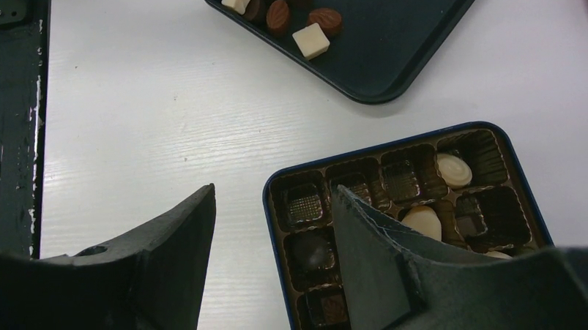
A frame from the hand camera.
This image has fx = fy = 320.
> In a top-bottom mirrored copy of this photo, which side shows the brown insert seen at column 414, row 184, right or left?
right
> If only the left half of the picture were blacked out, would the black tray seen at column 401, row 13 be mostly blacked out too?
no
